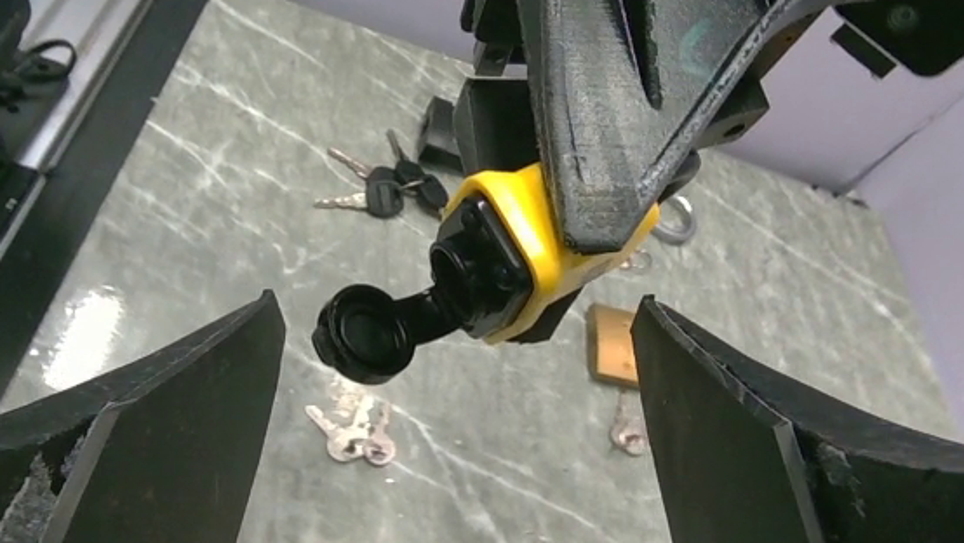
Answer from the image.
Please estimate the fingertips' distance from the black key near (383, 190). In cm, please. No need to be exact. About 36 cm.
